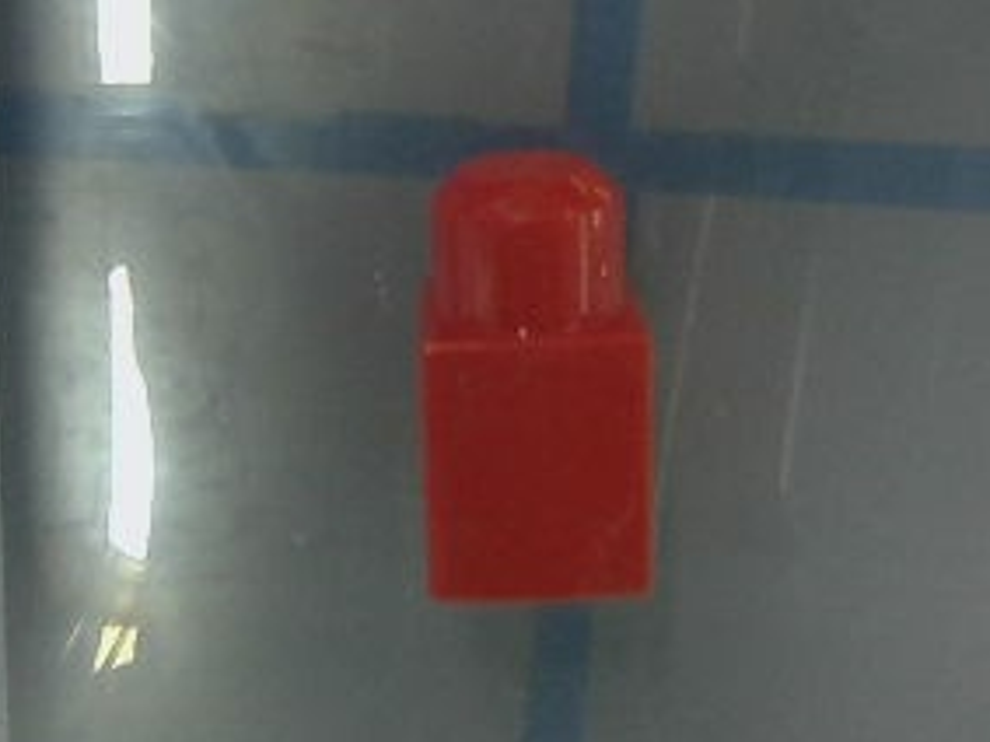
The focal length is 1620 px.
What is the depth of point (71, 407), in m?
0.26
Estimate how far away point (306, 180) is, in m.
0.25
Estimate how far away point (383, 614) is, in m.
0.27
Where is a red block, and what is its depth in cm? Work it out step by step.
Location: (536, 383)
Endpoints: (538, 152), (538, 600)
Apparent size = 600 − 152 = 448 px
Physical size ≈ 6.4 cm
Depth = focal length × physical size / apparent size = 1620 × 6.4 / 448 = 23.1 cm
